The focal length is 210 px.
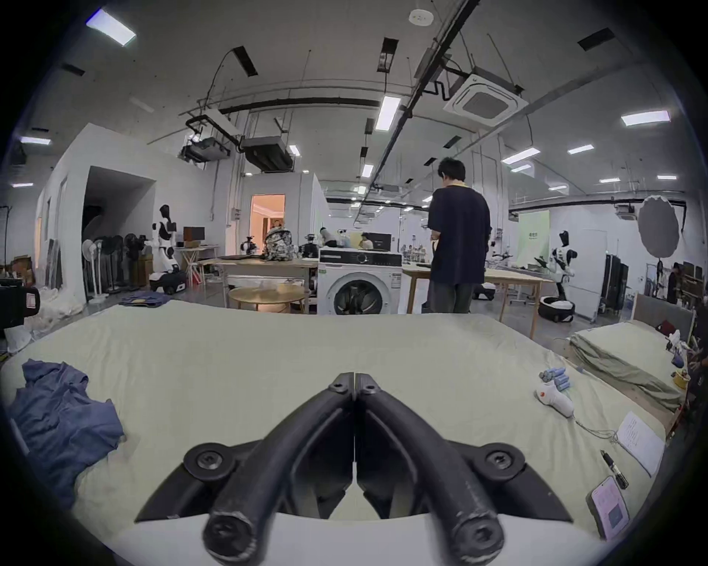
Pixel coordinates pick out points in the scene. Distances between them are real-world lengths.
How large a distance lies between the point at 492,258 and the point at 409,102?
138.69 inches

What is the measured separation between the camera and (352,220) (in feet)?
28.09

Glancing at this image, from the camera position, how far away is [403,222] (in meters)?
8.39

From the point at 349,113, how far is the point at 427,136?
301.3 centimetres

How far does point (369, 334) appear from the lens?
2.491ft

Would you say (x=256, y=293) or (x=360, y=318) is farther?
(x=256, y=293)

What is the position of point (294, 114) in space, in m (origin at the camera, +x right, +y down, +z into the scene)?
(-1.938, -5.494, 5.215)

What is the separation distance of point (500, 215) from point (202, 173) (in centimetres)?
916.6

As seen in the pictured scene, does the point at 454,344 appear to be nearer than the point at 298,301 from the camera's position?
Yes

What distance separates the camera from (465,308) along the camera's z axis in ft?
4.42

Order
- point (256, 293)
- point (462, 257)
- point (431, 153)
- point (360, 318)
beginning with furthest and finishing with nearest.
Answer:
point (431, 153)
point (256, 293)
point (462, 257)
point (360, 318)

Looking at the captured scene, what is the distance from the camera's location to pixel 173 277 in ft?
8.84

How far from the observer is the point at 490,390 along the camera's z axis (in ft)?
1.34

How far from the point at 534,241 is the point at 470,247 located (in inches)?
166.06

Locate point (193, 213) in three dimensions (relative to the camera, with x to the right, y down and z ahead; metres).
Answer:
(-4.365, -1.878, 4.395)

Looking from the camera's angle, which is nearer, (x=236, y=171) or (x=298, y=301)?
(x=298, y=301)

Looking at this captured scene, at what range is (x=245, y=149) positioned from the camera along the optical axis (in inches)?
166.49

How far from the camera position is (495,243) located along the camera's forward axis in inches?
144.48

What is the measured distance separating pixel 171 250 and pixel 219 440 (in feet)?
13.10

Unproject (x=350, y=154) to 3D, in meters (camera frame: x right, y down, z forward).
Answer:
(-0.132, -5.692, 8.170)

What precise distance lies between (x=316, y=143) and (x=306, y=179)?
10.120ft

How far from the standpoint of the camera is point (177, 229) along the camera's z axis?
3.93 m

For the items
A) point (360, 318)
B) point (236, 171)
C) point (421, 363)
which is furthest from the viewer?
point (236, 171)
